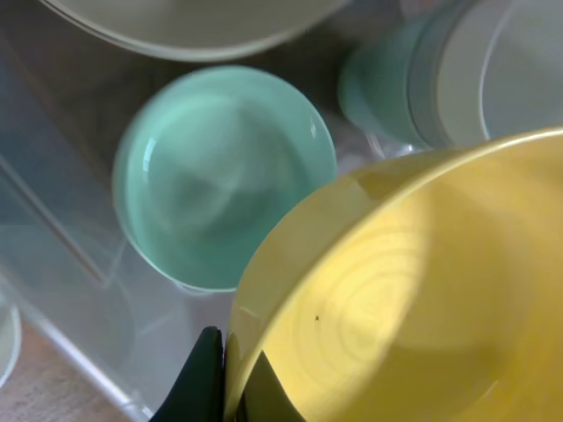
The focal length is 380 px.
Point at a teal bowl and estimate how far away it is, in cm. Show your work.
Pixel: (225, 156)
Edges: (140, 252), (290, 86)
Span in pixels = √((290 − 140)² + (252 − 86)²) = 224 px
Real span ≈ 10.7 cm
Depth = focal length × real span ÷ span in pixels = 380 × 10.7 ÷ 224 = 18.2 cm
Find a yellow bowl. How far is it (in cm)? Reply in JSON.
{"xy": [419, 308], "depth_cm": 12.8}
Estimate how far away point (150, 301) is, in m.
0.268
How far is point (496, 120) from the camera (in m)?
0.152
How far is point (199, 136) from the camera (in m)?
0.191
